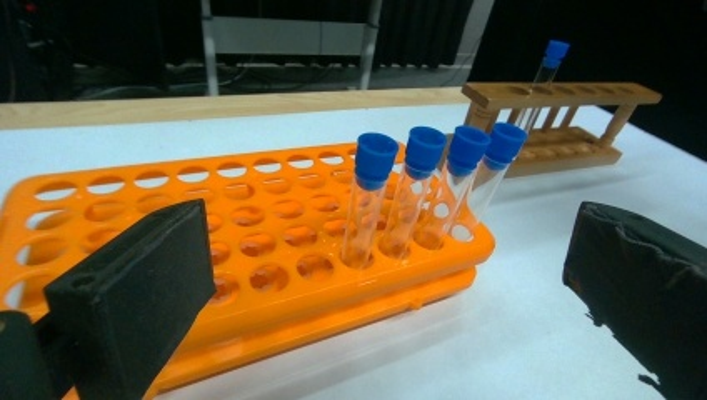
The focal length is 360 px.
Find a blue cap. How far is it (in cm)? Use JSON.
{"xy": [376, 150], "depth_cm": 14.4}
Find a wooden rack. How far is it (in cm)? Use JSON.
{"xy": [561, 149], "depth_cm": 40.3}
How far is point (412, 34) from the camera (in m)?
2.392
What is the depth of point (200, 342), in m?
0.148
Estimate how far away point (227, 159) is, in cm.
23.4
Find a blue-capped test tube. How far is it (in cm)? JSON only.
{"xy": [469, 139], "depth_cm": 16.5}
